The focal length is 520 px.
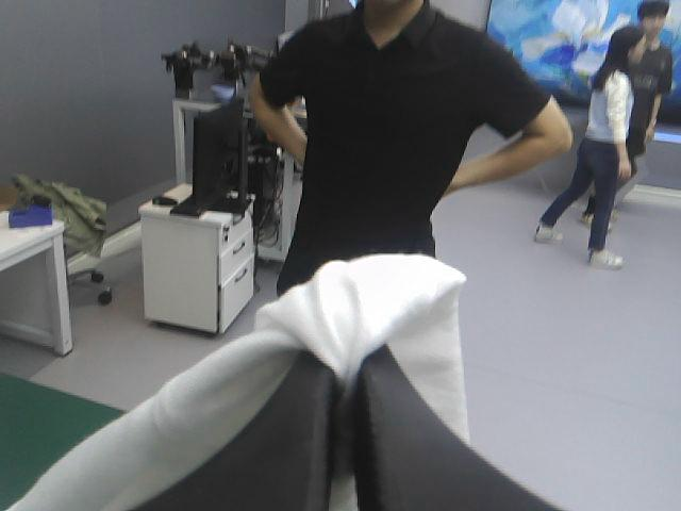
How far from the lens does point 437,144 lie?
1.221m

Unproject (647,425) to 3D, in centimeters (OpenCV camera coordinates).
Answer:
(136.3, 86.1, 234.6)

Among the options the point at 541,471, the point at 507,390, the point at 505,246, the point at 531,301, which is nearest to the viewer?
the point at 541,471

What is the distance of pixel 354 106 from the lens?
4.025ft

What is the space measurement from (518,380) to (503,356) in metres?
0.194

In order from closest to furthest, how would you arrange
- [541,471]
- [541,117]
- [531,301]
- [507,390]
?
[541,117] < [541,471] < [507,390] < [531,301]

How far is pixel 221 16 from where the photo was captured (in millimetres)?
4870

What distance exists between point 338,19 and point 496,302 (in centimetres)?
241.4

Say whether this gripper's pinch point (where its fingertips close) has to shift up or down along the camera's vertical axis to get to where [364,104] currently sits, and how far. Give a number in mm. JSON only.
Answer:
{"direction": "up", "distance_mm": 323}

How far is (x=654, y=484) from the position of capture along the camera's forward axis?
202.4 cm

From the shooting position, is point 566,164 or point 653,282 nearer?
point 653,282

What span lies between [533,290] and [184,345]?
2214mm

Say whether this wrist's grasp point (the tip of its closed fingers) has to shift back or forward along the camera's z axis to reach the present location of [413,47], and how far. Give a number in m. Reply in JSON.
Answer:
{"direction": "forward", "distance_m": 1.051}

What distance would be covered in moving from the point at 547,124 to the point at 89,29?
3.207m

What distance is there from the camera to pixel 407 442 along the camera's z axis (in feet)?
0.248

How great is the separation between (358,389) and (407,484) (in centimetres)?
3.3

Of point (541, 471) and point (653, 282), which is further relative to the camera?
point (653, 282)

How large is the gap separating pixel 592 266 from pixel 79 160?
3.684m

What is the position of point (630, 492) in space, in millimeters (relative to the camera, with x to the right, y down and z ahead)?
(1086, 977, 1975)

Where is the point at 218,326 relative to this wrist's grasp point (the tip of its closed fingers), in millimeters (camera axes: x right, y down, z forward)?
(-624, 462, 2599)

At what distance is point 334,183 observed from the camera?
4.310 feet

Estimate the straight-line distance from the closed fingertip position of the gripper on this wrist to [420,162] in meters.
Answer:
1.147

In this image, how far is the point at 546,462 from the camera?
6.824 ft

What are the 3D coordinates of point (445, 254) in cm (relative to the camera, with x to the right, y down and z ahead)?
(78.1, 17.9, 386.6)

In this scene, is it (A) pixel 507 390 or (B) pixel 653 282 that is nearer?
(A) pixel 507 390

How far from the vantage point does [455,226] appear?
4.437m

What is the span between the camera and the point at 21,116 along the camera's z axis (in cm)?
303.1
